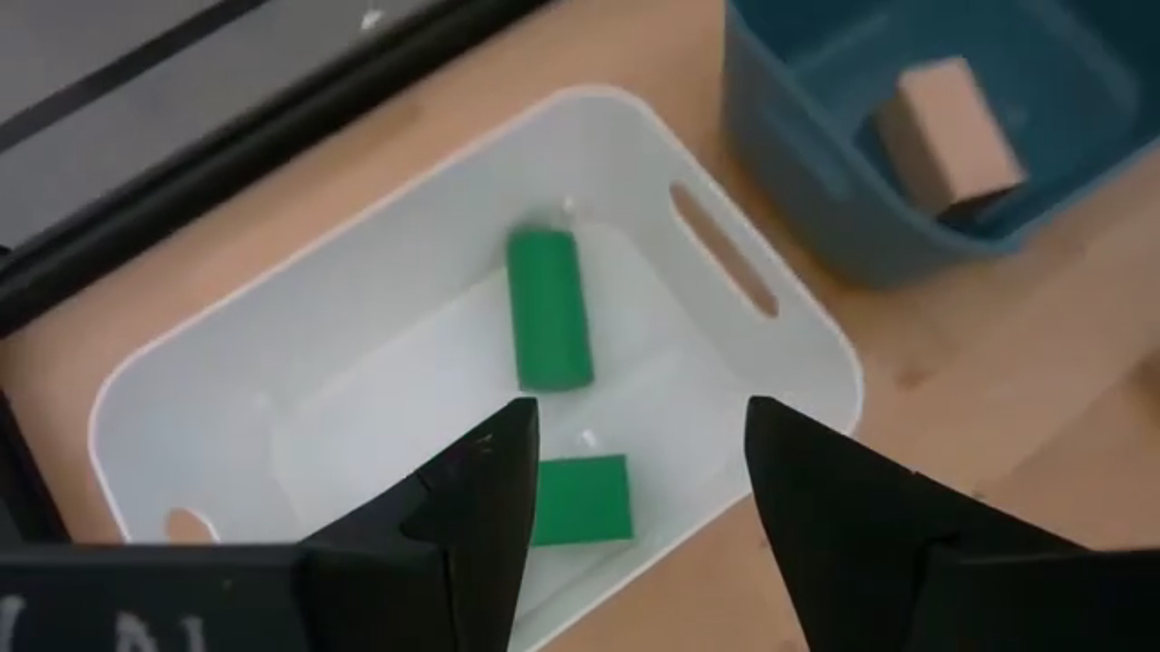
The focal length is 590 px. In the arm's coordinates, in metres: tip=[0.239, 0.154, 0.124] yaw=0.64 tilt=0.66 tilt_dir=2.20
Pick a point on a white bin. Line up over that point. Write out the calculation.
White bin: pixel (762, 345)
Where the gripper would land: (612, 476)
Error right in the image ≈ 0.053 m
Error up in the image ≈ 0.045 m
Image right, in the arm's axes = (cos(yaw), sin(yaw)) = (cos(0.64), sin(0.64)) = (0.802, 0.597)
Image up, in the arm's axes = (-sin(yaw), cos(yaw)) = (-0.597, 0.802)
Move = error right × image right + error up × image up = 0.053 × (0.802, 0.597) + 0.045 × (-0.597, 0.802) = (0.016, 0.068) m
Target = tip + move = (0.239, 0.154) + (0.016, 0.068) = (0.255, 0.222) m
Length of the move = √(0.016² + 0.068²) = 0.070 m
Lined up to begin with (within 0.02 m)? 0.070 ≥ 0.02, so no
